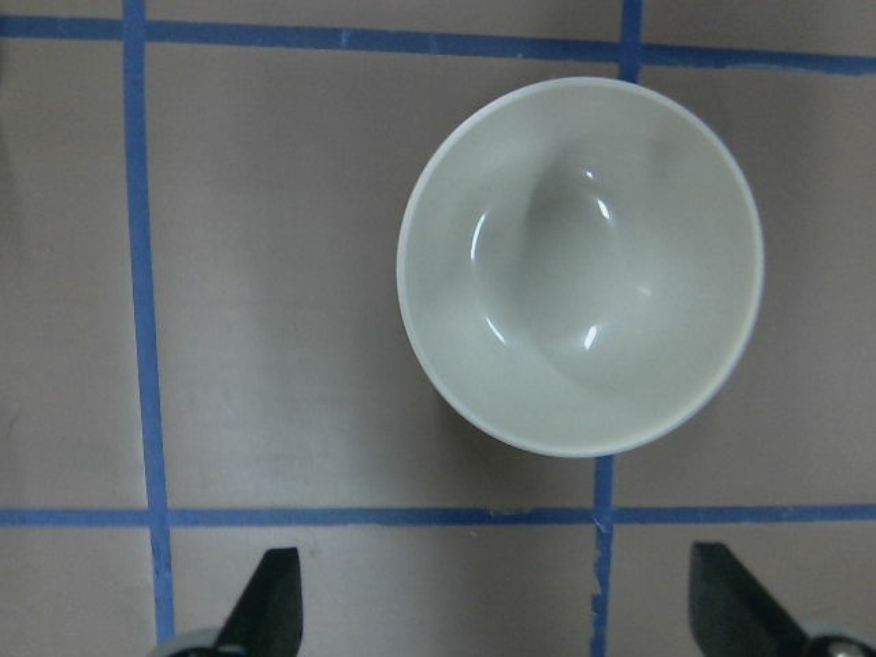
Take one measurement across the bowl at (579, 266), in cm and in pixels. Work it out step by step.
True size ~ 16.1 cm
Edges: (580, 78), (580, 456)
Size in the image = 456 - 78 = 378 px
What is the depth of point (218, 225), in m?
0.31
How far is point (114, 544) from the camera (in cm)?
33.7
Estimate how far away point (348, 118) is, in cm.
31.0
